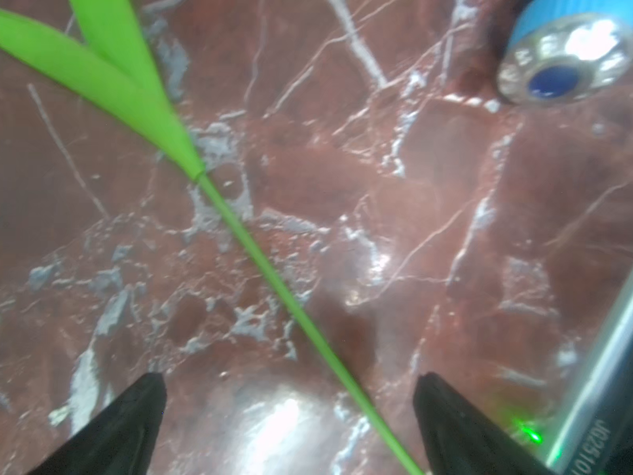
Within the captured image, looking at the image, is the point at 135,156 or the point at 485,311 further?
the point at 485,311

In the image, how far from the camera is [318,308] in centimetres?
12.3

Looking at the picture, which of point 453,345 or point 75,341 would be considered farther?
point 453,345

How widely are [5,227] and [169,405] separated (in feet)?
0.32

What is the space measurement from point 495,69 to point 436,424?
5.92 inches

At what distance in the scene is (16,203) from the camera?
0.10 m

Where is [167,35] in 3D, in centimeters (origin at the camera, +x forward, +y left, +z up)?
(10.9, 6.5, 8.2)

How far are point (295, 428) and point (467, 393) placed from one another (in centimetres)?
8.4

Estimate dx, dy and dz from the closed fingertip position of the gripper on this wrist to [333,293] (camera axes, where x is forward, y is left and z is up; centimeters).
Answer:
(2.9, -1.7, 2.5)

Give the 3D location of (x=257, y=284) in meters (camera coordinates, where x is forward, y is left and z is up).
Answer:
(0.117, 0.027, -0.019)

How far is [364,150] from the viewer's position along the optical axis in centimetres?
12.7

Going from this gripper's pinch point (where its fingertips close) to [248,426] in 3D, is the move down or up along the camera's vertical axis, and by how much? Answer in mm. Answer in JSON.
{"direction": "down", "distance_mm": 29}

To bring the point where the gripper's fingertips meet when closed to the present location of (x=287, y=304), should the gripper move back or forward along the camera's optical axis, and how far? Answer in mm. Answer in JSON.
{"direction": "forward", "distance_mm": 25}

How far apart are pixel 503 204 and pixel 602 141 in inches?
2.49

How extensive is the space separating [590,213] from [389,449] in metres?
0.15

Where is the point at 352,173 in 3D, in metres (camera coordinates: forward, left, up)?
(0.126, -0.016, 0.028)

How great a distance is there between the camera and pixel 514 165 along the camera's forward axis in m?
0.14

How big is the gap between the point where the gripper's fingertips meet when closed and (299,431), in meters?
0.04

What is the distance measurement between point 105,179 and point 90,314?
5.4 cm

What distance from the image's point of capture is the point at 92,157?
0.10 meters

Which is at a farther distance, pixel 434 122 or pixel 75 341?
pixel 434 122

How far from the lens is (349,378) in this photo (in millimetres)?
126

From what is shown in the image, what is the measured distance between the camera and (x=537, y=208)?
146 mm

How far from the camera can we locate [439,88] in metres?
0.14

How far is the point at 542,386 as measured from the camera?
0.481ft
